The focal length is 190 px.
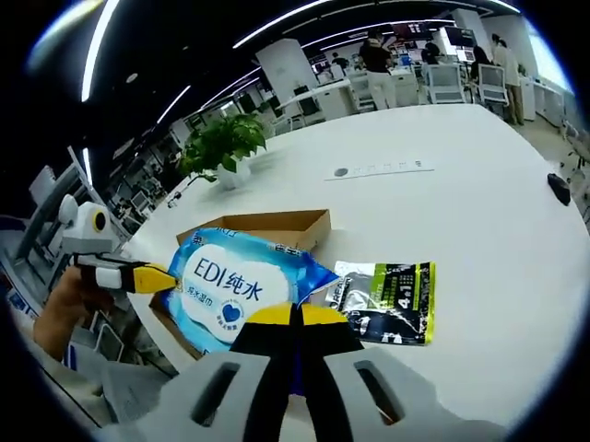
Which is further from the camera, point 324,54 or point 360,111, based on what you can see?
point 324,54

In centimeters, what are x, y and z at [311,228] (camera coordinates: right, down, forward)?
(2.1, 1.5, 26.8)

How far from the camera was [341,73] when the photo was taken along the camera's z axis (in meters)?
4.01

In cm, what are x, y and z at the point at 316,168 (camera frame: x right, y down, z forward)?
(6.3, -15.2, 58.9)

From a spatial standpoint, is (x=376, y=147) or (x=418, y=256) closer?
(x=418, y=256)

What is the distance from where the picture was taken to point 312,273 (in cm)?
13.2

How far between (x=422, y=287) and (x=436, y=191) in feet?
0.70

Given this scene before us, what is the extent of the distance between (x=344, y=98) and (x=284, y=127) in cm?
123.1

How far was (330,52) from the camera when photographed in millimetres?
4205

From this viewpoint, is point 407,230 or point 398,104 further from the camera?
point 398,104

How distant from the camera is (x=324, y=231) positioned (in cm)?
32.1

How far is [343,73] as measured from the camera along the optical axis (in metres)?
4.00

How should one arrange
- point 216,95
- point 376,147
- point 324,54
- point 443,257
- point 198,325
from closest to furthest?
point 198,325 → point 443,257 → point 376,147 → point 324,54 → point 216,95

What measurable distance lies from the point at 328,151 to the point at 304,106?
173.84 inches

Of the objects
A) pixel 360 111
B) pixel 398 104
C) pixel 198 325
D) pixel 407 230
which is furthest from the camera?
pixel 360 111

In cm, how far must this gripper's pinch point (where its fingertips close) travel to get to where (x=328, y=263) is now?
19.8

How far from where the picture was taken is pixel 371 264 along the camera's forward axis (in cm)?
28.0

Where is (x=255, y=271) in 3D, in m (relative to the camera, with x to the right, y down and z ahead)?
(-0.032, 0.043, 0.150)

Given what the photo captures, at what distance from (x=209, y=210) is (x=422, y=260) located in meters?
0.73

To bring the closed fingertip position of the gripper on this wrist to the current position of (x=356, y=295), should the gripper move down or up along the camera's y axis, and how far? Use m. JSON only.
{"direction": "down", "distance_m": 0.056}

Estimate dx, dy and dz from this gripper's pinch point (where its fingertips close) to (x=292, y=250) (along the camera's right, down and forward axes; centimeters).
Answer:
(-1.4, -2.9, 2.2)

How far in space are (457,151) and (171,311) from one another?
0.67 m

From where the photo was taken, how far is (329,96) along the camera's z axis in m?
2.59

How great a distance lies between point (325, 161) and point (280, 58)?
564.0cm

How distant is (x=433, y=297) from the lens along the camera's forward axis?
0.19 meters

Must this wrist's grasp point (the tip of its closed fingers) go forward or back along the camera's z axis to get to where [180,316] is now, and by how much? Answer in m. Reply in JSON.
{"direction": "forward", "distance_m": 0.021}

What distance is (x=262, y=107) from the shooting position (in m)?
5.06
